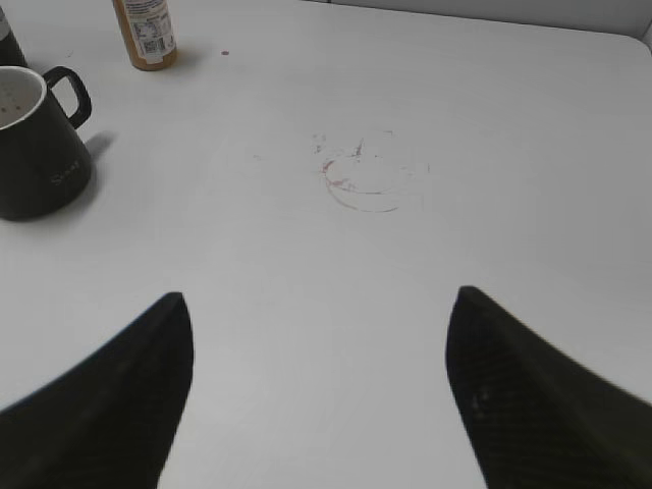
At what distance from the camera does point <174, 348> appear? Approximately 10.6cm.
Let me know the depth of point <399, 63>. Roughly 55.4cm.
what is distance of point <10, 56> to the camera 49.3cm or so.
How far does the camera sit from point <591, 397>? I'd say 7.6cm.
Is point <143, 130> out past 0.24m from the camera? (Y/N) Y.
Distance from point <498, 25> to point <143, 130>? Approximately 43.0cm.
